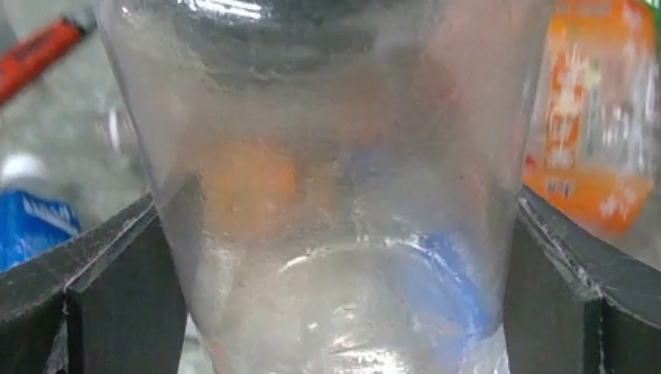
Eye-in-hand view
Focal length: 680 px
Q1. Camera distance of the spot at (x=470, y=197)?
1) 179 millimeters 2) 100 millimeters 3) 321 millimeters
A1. 2) 100 millimeters

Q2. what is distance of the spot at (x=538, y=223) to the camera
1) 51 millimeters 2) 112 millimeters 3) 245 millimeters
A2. 2) 112 millimeters

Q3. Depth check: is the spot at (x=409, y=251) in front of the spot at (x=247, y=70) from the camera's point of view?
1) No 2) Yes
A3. 1) No

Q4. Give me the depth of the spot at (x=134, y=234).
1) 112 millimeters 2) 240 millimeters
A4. 1) 112 millimeters

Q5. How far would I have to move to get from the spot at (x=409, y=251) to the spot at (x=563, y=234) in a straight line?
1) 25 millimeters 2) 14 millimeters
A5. 1) 25 millimeters

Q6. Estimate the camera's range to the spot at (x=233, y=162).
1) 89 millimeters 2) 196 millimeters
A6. 1) 89 millimeters

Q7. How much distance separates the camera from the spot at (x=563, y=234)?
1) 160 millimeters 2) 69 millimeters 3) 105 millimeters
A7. 3) 105 millimeters

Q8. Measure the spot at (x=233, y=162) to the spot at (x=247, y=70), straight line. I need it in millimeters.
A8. 15 millimeters

